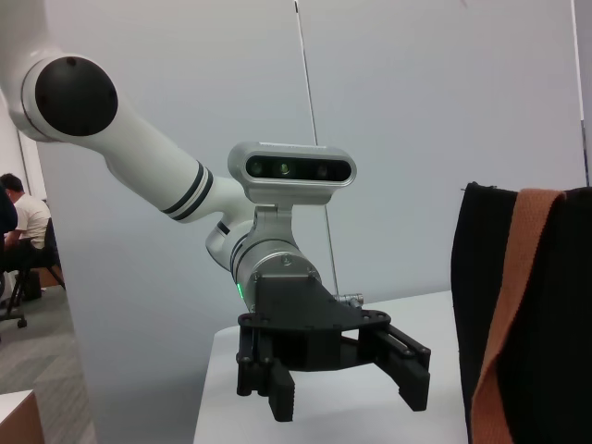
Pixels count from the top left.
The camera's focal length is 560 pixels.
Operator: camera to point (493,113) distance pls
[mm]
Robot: 859 mm
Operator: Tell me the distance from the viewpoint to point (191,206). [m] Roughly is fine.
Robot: 0.55 m
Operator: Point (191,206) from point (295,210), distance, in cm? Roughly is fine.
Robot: 31 cm
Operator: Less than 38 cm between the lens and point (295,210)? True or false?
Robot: False
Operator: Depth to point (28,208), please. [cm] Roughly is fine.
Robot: 429 cm
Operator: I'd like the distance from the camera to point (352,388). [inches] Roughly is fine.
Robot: 22 in
